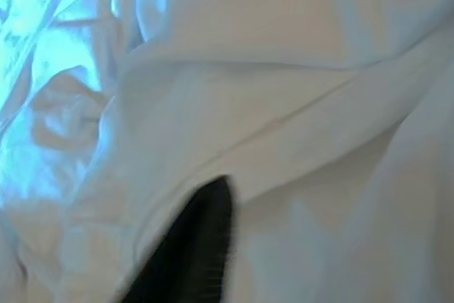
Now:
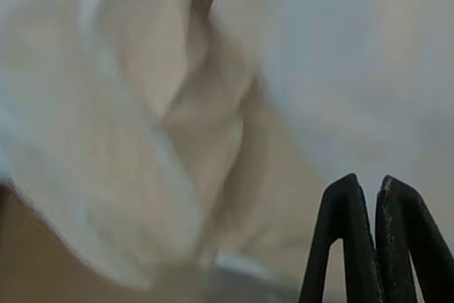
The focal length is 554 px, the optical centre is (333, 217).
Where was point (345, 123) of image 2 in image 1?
out of view
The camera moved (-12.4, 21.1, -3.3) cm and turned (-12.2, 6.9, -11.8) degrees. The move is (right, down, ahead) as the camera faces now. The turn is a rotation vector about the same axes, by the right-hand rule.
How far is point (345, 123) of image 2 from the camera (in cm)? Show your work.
Same point in image 1: out of view, so can't triangulate
Estimated depth ≈ 31.8 cm
